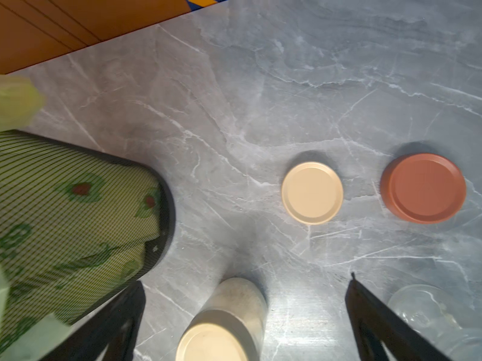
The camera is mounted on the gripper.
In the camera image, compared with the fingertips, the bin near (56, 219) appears higher.
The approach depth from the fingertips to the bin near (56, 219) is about 7.4 cm.
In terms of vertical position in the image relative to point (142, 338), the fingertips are further up.
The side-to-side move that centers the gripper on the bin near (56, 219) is 16.0 cm to the left.
